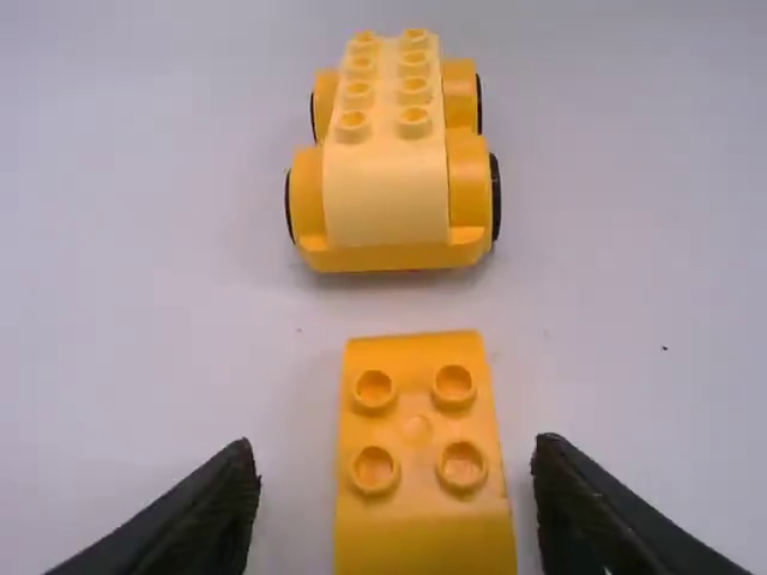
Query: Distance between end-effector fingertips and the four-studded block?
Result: 0.010 m
